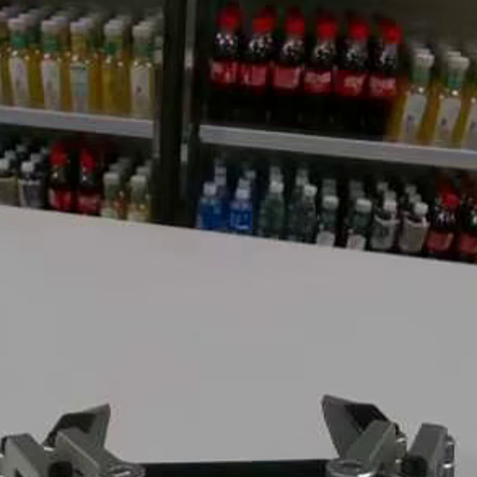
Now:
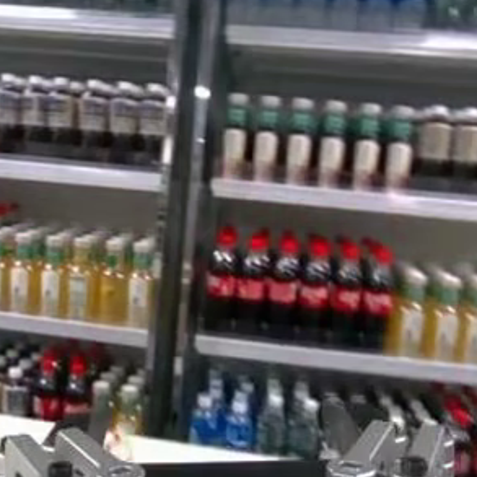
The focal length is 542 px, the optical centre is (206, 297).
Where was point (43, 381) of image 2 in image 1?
[55, 175]
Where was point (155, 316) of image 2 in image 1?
[159, 106]
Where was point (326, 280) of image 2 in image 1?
[331, 64]
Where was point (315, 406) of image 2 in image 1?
[313, 191]
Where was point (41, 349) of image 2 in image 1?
[49, 143]
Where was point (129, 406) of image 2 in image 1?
[138, 195]
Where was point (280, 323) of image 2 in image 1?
[284, 110]
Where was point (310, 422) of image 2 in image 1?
[306, 206]
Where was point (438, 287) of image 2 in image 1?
[445, 69]
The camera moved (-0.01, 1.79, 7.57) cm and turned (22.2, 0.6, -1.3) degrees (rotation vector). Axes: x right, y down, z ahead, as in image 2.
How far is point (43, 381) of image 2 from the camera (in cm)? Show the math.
Match in image 1: (55, 175)
Lens distortion: small
Corrected for the turn = (55, 175) rotated by (-22.2, -0.6, 1.3) degrees = (51, 384)
Shift in x = 51 − 43 = 8 px, too small to triangulate
Estimated depth ≈ 129.4 cm
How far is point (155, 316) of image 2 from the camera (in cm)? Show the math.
Match in image 1: (159, 106)
Lens distortion: small
Corrected for the turn = (159, 106) rotated by (-22.2, -0.6, 1.3) degrees = (158, 322)
Shift in y = 322 − 316 = 6 px, too small to triangulate
Estimated depth ≈ 115.2 cm
